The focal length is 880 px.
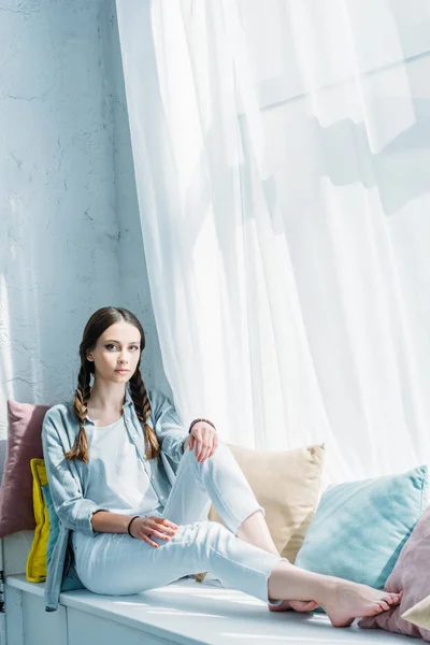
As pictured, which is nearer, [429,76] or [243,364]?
[429,76]

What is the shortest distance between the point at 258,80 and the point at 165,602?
157cm

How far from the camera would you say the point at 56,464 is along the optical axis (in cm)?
268

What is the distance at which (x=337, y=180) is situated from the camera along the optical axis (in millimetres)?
2457

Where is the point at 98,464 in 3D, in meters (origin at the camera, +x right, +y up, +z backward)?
(-0.36, -0.44, -2.71)

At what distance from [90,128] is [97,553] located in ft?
5.77

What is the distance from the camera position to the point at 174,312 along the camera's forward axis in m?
3.07

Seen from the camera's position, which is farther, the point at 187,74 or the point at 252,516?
the point at 187,74

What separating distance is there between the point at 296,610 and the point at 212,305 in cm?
121

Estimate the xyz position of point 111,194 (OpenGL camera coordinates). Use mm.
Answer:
(-418, 517, -3533)

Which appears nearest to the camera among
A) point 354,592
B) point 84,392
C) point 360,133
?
point 354,592

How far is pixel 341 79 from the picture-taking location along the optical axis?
2.41 metres

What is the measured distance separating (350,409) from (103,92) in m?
1.81

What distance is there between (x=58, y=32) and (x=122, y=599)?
2199 mm

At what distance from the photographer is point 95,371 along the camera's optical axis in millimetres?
2889

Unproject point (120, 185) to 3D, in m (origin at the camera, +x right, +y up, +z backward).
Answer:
(-0.38, 0.55, -3.52)

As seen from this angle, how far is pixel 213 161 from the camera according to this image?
2.93 metres

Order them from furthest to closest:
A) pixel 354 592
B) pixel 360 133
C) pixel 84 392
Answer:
pixel 84 392 → pixel 360 133 → pixel 354 592

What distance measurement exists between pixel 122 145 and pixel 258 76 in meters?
0.95

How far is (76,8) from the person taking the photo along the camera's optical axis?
3.51 meters

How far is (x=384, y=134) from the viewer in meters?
2.31

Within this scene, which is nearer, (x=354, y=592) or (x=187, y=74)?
(x=354, y=592)

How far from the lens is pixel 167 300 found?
310cm
